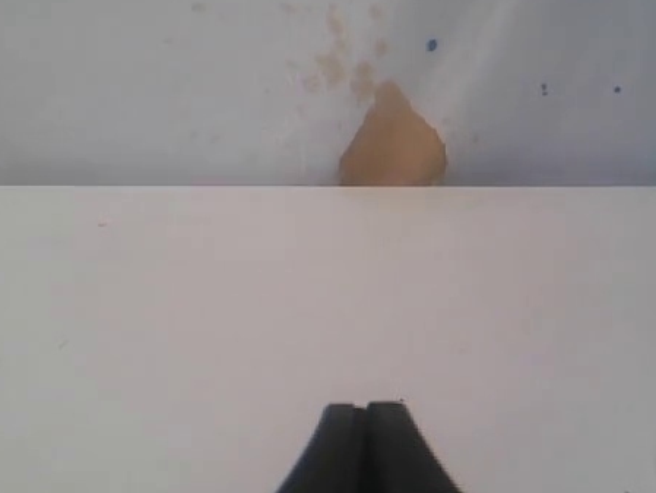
depth of the spot at pixel (319,174) Answer: About 30.3 inches
what is distance between the spot at pixel (237,417) and the spot at pixel (617,290) Answer: About 12.0 inches
Is it the case that the spot at pixel (237,417) lies farther from the camera than the spot at pixel (222,50)? Answer yes or no. Answer: No
